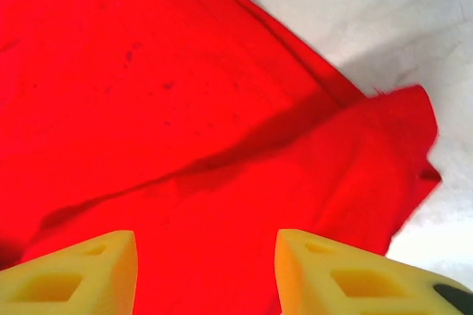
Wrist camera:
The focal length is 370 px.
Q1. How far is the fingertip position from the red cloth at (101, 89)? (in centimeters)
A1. Approximately 16.0 cm.

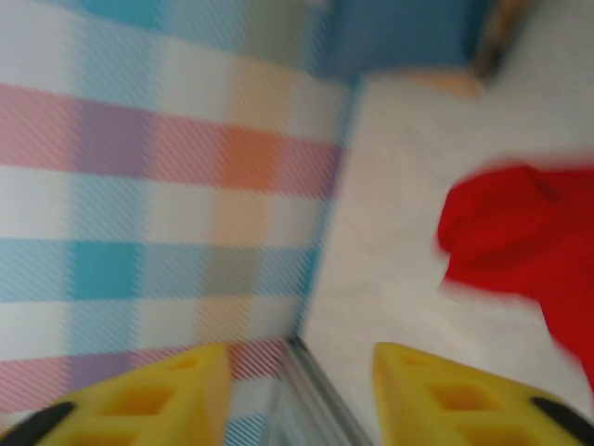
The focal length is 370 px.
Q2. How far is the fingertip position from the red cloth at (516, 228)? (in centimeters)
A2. Approximately 23.2 cm.

